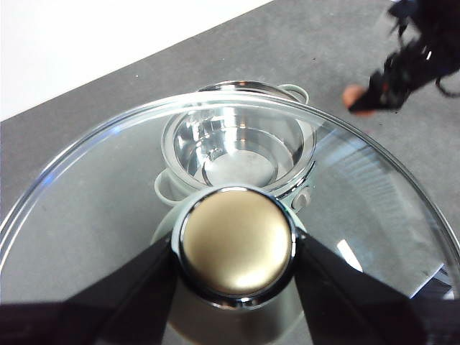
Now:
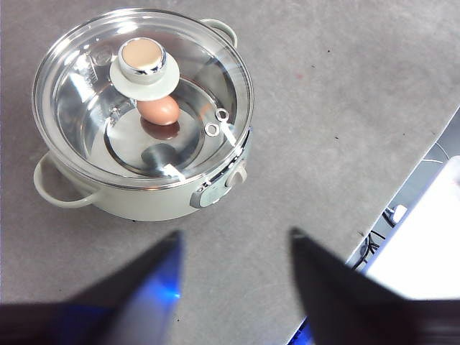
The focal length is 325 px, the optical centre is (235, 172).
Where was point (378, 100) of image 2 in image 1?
[441, 156]
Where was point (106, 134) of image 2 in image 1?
[203, 168]
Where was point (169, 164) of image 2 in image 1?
hidden
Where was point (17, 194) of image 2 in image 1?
[136, 208]
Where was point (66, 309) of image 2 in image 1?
on the gripper
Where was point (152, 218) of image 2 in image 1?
hidden
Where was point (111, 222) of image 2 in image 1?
hidden
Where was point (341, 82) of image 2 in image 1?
[404, 140]
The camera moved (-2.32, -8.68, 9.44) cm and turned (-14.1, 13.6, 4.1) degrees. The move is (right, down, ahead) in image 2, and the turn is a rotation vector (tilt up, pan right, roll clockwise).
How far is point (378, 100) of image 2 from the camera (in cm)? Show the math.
In image 1: (441, 156)
Lens distortion: small
With the camera's turn undone = (441, 156) rotated by (14.1, -13.6, -4.1) degrees = (348, 68)
Parallax in y = 68 - 100 = -32 px
Pixels from centre = 68 - 172 = -104 px
Depth = (focal length * move down - pixels from centre * move ahead) / parallax = (325 * (-8.68) - (-104) * 9.44) / (-32) = (-2821 - (-981.76)) / (-32) = -1839.24 / (-32) = 57.5 cm
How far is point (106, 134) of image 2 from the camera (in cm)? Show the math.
In image 1: (203, 168)
Lens distortion: small
With the camera's turn undone = (203, 168) rotated by (14.1, -13.6, -4.1) degrees = (115, 89)
Parallax in y = 89 - 134 = -45 px
Pixels from centre = 89 - 172 = -83 px
Depth = (focal length * move down - pixels from centre * move ahead) / parallax = (325 * (-8.68) - (-83) * 9.44) / (-45) = (-2821 - (-783.52)) / (-45) = -2037.48 / (-45) = 45.3 cm
